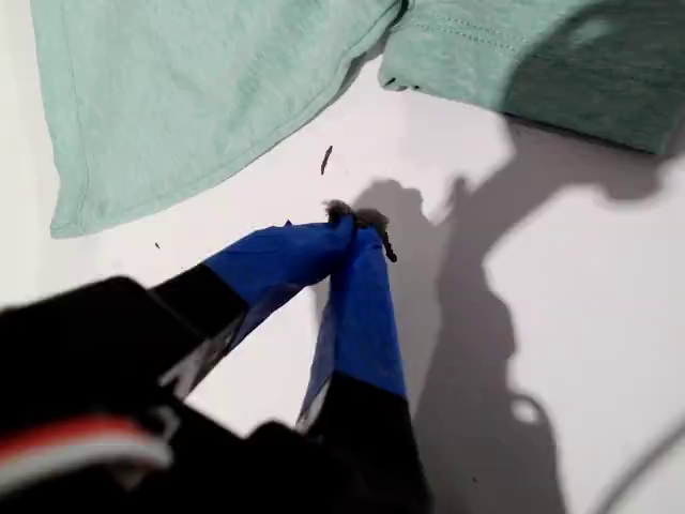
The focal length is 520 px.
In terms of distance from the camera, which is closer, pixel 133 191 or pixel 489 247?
pixel 489 247

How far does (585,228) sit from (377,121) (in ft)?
0.267

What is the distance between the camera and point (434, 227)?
19.0cm

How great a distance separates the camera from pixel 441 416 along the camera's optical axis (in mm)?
198

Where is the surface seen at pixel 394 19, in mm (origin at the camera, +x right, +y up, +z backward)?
(19, 81, -181)

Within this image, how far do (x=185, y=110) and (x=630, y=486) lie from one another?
223 millimetres

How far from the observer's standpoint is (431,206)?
0.190 meters

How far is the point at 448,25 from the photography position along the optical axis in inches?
6.81

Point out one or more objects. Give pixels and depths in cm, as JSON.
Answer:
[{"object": "shaded sleeve", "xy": [535, 63], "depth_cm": 16.4}]

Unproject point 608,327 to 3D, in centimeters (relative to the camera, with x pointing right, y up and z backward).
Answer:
(8.5, -2.2, -16.8)

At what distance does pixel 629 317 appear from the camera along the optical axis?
0.165 metres

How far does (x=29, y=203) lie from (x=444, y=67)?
24.8 cm

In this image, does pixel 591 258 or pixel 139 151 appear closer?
pixel 591 258

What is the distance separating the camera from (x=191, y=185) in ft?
0.790

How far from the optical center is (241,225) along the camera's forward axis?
231 millimetres

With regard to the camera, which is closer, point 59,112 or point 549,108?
point 549,108

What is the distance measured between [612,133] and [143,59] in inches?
7.80

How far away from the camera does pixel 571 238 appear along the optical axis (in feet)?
0.557
